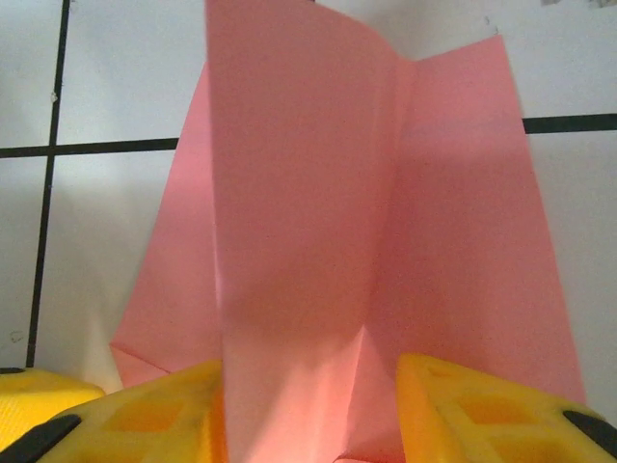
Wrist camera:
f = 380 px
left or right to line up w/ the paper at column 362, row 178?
Right.
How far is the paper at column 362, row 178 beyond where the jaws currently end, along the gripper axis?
2.4 centimeters.
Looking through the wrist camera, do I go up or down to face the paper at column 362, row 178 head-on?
Up.
